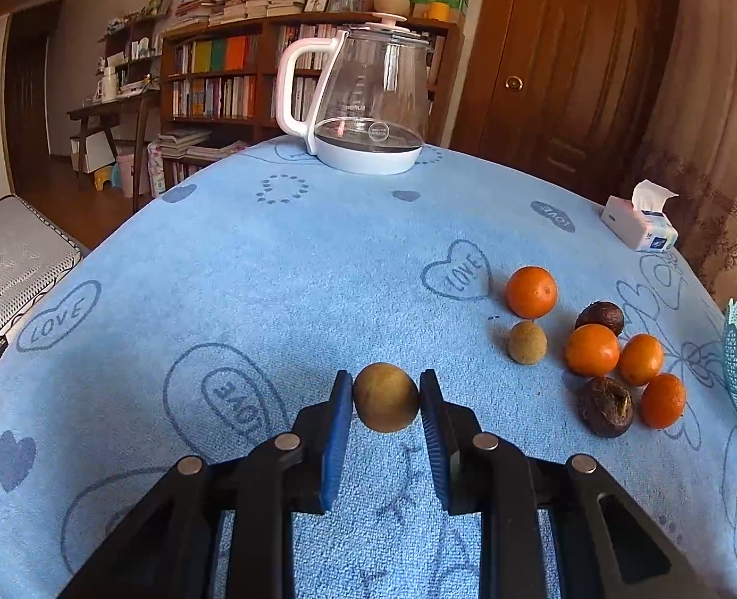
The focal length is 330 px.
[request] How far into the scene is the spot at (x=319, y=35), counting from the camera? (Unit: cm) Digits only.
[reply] 104.4
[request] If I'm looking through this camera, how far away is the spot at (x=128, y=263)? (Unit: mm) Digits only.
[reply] 197
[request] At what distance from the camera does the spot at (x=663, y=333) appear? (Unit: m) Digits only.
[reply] 0.230
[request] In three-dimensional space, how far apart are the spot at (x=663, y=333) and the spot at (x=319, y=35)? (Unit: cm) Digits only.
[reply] 150.8
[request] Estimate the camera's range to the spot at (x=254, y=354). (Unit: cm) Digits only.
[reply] 17.0
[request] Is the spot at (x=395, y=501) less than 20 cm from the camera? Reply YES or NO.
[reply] YES
